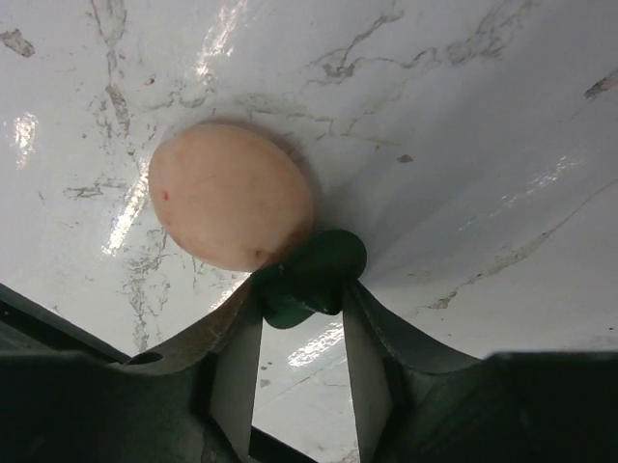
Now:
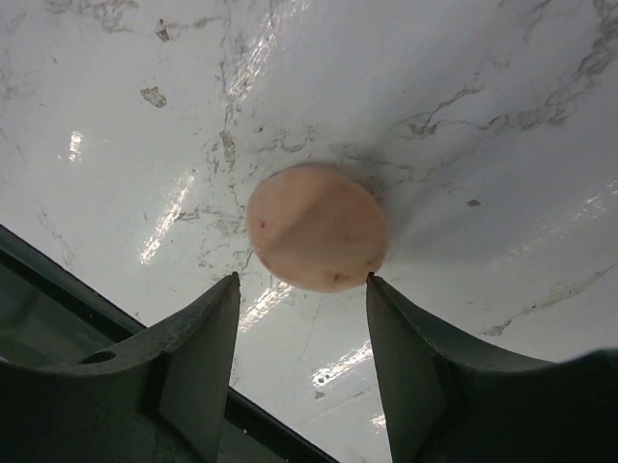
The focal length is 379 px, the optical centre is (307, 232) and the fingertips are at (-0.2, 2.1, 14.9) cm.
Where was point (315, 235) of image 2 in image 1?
[225, 205]
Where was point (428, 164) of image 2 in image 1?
[349, 114]
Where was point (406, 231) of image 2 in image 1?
[333, 196]
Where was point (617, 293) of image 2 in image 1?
[565, 256]
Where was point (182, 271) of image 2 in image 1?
[94, 257]
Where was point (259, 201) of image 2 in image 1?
[158, 167]
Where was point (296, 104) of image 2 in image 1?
[189, 46]
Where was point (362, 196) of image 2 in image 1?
[276, 156]
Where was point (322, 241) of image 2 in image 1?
[234, 212]
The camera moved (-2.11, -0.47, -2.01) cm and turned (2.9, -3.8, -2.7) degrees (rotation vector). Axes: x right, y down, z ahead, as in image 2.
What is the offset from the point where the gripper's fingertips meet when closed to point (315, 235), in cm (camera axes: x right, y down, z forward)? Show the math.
Match in image 1: (225, 205)
Lens distortion: small
Without the rotation = (225, 205) rotated by (-2.9, 3.8, 2.7) degrees = (252, 221)
Parallax in x = 252 - 315 = -63 px
Pixels from centre = 252 - 307 = -55 px
Depth = (focal length * move right - pixels from centre * move ahead) / parallax = (379 * (-2.11) - (-55) * (-2.01)) / (-63) = (-799.69 - 110.55) / (-63) = -910.24 / (-63) = 14.4 cm
Right of the camera = (x - centre x) * depth / focal length = (315 - 307) * 14.4 / 379 = 0.3 cm
Down from the camera = (y - centre y) * depth / focal length = (235 - 232) * 14.4 / 379 = 0.1 cm
Offset = (right, down, depth) - fingertips = (0.3, 0.1, 14.4) - (-0.2, 2.1, 14.9) = (0.5, -2.0, -0.5) cm
If I closed now, would that point be between the fingertips? maybe
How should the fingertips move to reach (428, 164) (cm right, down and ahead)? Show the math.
Match in image 1: (349, 114)
Lens distortion: small
Without the rotation = (349, 114) rotated by (-2.9, 3.8, 2.7) degrees = (379, 136)
Parallax in x = 379 - 428 = -49 px
Pixels from centre = 379 - 307 = 72 px
Depth = (focal length * move right - pixels from centre * move ahead) / parallax = (379 * (-2.11) - 72 * (-2.01)) / (-49) = (-799.69 - (-144.72)) / (-49) = -654.97 / (-49) = 13.4 cm
Right of the camera = (x - centre x) * depth / focal length = (428 - 307) * 13.4 / 379 = 4.3 cm
Down from the camera = (y - centre y) * depth / focal length = (164 - 232) * 13.4 / 379 = -2.4 cm
Offset = (right, down, depth) - fingertips = (4.3, -2.4, 13.4) - (-0.2, 2.1, 14.9) = (4.5, -4.5, -1.5) cm
If I closed now, would that point be between the fingertips? no
